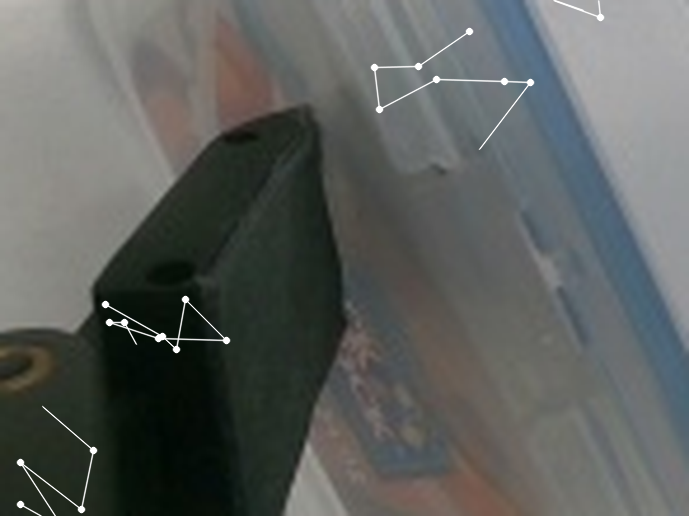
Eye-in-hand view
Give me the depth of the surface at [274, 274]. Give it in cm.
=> 8 cm.
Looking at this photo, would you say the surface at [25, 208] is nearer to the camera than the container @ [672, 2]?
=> No.
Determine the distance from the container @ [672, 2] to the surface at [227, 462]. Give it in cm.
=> 5 cm.
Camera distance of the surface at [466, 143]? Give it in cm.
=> 8 cm.
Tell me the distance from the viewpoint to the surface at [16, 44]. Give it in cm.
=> 13 cm.
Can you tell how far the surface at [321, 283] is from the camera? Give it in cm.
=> 9 cm.
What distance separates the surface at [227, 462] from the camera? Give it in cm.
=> 7 cm.
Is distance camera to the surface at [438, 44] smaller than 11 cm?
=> Yes.
